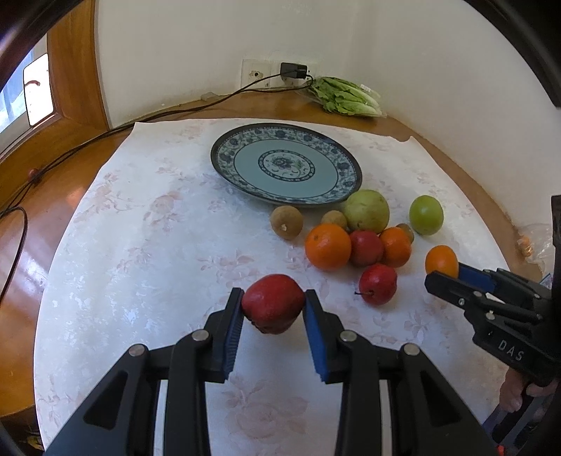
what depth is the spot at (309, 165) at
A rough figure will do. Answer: About 25 cm.
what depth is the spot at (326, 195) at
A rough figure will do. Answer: About 21 cm.
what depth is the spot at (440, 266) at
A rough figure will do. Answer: About 13 cm.
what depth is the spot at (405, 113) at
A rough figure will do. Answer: About 49 cm.
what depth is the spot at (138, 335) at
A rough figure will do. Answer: About 12 cm.
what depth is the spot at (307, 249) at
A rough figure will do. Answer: About 16 cm.
